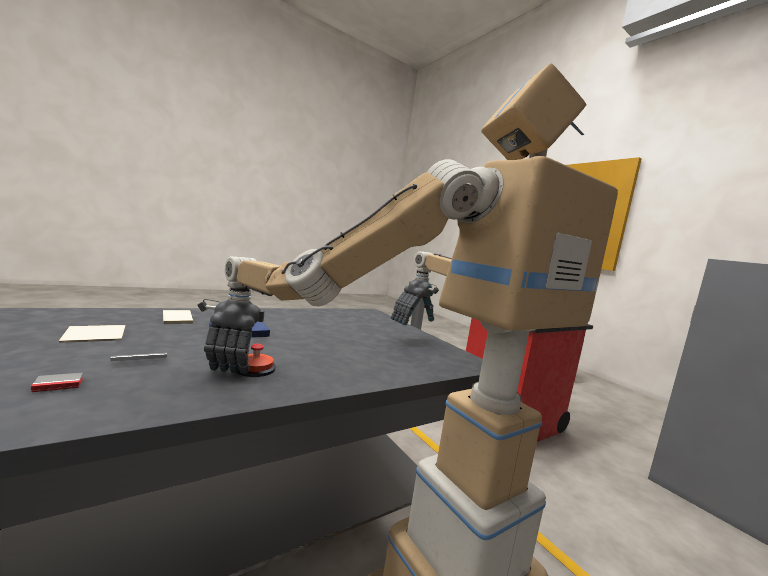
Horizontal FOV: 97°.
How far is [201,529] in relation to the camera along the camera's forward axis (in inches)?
43.42

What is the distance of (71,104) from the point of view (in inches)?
181.97

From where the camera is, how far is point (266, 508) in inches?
47.98

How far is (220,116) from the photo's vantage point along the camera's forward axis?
558.1cm

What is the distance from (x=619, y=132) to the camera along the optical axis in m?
4.09

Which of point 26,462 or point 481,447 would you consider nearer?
point 26,462

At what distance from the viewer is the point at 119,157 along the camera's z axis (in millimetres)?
4998

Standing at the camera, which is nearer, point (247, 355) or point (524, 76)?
point (247, 355)

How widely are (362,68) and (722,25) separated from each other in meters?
5.34

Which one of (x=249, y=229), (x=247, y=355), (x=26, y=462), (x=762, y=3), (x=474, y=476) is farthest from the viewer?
(x=249, y=229)

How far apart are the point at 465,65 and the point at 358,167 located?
8.844 ft

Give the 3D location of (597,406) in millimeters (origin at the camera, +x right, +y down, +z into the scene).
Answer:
(2056, 1141, 3273)

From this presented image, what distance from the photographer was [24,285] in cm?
464.0

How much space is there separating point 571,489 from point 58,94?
23.285 feet

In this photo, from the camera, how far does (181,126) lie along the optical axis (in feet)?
17.47

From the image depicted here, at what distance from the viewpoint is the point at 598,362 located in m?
4.19

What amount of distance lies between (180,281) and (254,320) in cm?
567.1

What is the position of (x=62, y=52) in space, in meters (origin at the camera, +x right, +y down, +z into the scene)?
(-4.239, -3.105, 4.483)

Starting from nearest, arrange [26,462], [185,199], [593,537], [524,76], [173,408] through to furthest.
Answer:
1. [26,462]
2. [173,408]
3. [593,537]
4. [524,76]
5. [185,199]

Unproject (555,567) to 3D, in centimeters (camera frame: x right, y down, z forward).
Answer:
(74.7, 121.7, 148.1)

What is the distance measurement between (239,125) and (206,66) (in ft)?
2.98

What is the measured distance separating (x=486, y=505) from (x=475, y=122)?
6343 mm

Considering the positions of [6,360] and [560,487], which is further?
[560,487]
